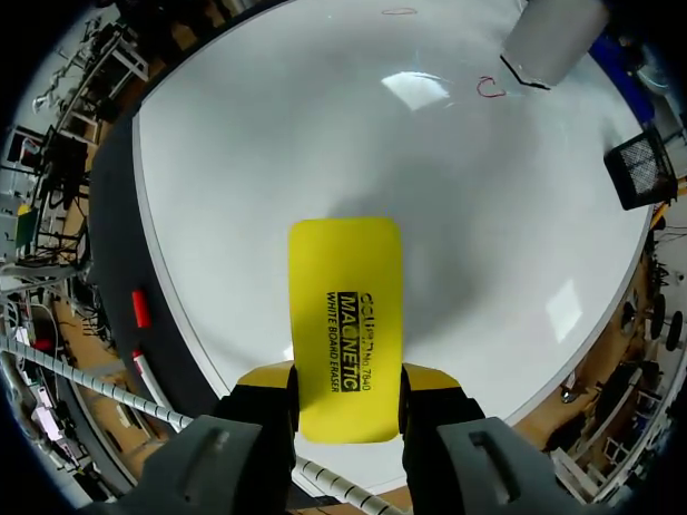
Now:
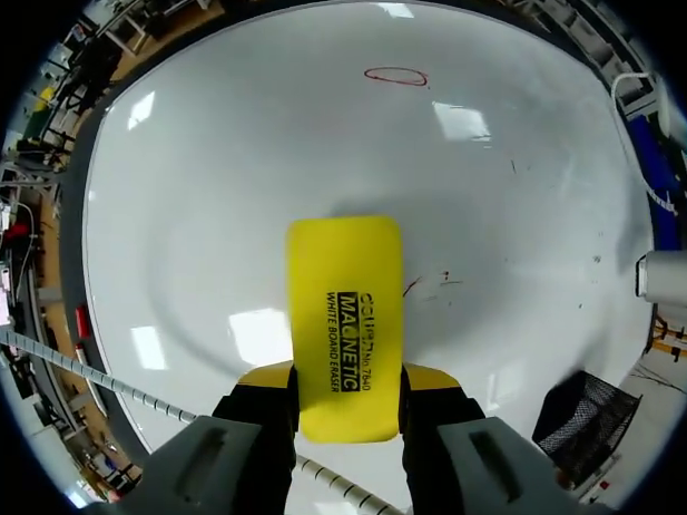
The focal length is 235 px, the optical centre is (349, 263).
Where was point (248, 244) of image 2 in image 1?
[372, 83]
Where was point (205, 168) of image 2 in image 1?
[306, 64]
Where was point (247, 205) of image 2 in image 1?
[358, 68]
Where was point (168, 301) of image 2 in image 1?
[302, 149]
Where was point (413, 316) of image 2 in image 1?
[492, 98]
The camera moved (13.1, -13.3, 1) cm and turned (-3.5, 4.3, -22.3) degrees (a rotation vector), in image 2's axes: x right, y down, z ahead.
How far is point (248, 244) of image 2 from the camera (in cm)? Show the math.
Same point in image 1: (372, 83)
Lens distortion: too large to triangulate
Estimated depth ≈ 13.9 cm
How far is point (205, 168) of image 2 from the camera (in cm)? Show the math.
Same point in image 1: (306, 64)
Lens distortion: too large to triangulate
Estimated depth ≈ 13.9 cm
